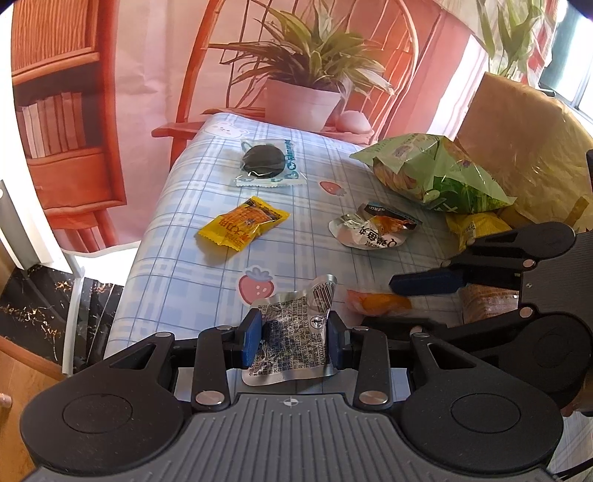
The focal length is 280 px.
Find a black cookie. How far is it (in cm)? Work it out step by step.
Location: (264, 161)
Edges: (243, 161), (285, 161)
Size in pixels = 285 − 243 = 42 px
Real size ≈ 4.3 cm
Depth = focal length × real size / size in pixels = 280 × 4.3 / 42 = 28.7 cm
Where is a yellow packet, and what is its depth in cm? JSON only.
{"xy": [235, 228], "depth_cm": 20.0}
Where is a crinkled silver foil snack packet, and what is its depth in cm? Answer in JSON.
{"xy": [375, 226], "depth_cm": 23.5}
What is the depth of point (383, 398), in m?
0.058
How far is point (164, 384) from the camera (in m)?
0.069
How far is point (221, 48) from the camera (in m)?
0.320
